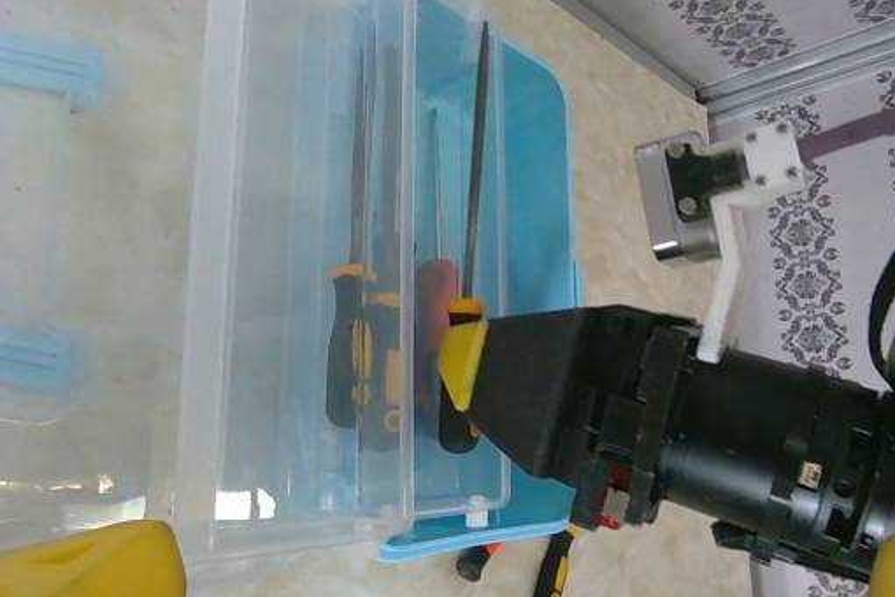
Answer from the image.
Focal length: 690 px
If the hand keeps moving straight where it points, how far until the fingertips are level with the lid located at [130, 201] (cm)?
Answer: The axial distance from the jaws to the lid located at [130, 201] is 20.4 centimetres.
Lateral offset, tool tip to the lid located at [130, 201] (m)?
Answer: Laterally, the lid located at [130, 201] lies away from the gripper tips by 0.164 metres to the left.
